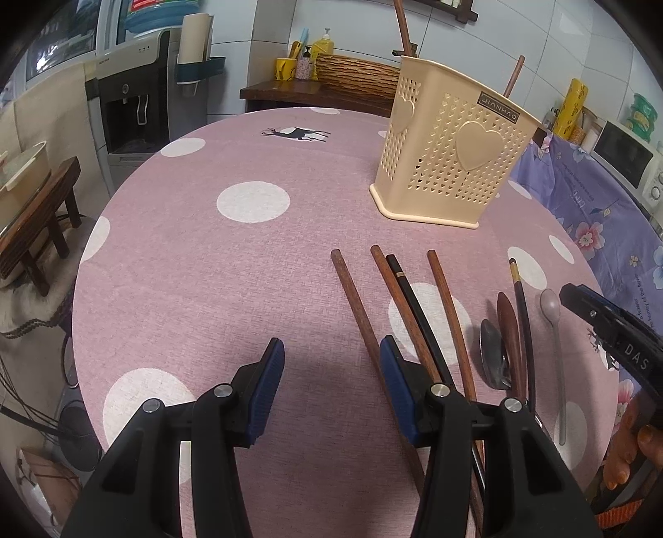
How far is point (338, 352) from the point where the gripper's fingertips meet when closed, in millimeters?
18

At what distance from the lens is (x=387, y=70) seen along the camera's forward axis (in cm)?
56.6

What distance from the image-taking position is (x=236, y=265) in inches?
6.80

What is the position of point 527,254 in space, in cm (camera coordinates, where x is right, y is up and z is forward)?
(25.9, 3.1, 26.4)

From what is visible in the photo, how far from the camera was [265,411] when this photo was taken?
0.249 feet

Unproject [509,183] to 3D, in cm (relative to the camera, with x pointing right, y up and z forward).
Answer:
(39.5, 21.0, 43.9)

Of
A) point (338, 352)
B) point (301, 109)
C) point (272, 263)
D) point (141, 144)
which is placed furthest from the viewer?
point (141, 144)

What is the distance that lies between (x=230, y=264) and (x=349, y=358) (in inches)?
4.11

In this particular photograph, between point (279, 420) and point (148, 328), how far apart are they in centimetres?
10.0

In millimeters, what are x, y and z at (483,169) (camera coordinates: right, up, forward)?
(148, 106, 200)

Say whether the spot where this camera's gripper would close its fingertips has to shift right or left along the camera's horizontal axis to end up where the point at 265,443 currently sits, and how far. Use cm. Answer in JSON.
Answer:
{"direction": "left", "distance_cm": 3.3}

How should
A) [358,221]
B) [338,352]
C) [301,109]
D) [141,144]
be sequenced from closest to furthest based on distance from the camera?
[338,352] → [358,221] → [301,109] → [141,144]

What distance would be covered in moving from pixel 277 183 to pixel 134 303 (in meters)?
0.179

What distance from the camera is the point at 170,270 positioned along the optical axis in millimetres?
158

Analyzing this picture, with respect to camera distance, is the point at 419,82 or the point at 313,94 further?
the point at 313,94

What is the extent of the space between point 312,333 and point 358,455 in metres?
0.076

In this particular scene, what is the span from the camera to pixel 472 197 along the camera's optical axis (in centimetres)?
23.0

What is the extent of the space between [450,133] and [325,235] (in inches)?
5.45

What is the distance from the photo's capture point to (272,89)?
640mm

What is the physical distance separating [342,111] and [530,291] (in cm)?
53.4

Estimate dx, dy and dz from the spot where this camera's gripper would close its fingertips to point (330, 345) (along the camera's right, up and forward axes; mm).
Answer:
(-1, -5, 17)

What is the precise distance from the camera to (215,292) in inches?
6.13

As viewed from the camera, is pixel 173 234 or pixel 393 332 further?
pixel 173 234

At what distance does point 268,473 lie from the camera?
0.311ft

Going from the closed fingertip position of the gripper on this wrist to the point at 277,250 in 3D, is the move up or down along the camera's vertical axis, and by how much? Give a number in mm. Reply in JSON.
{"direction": "up", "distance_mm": 56}

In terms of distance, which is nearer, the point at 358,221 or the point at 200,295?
the point at 200,295

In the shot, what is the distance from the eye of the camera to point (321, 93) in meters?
0.653
